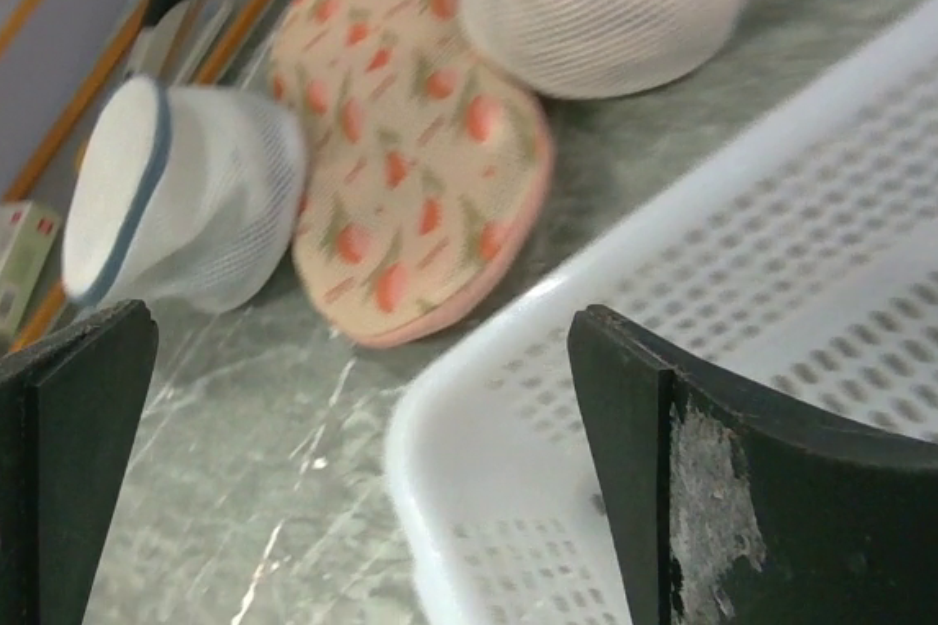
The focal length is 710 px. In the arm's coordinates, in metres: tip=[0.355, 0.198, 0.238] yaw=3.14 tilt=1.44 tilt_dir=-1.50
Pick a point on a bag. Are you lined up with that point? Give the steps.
Bag: at (172, 193)
Spot straight below the gripper: (634, 503)
Offset right in the image ≈ -0.205 m
Offset up in the image ≈ 0.172 m
Image right, in the arm's axes = (cos(yaw), sin(yaw)) = (cos(3.14), sin(3.14)) = (-1.000, 0.002)
Image up, in the arm's axes = (-sin(yaw), cos(yaw)) = (-0.002, -1.000)
Move = offset right × image right + offset up × image up = -0.205 × (-1.000, 0.002) + 0.172 × (-0.002, -1.000) = (0.205, -0.172) m
Goal = tip + move = (0.355, 0.198) + (0.205, -0.172) = (0.560, 0.026) m
Length of the move = √(0.205² + (-0.172)²) = 0.268 m
Lined up (within 0.02 m)? 0.268 ≥ 0.02, so no
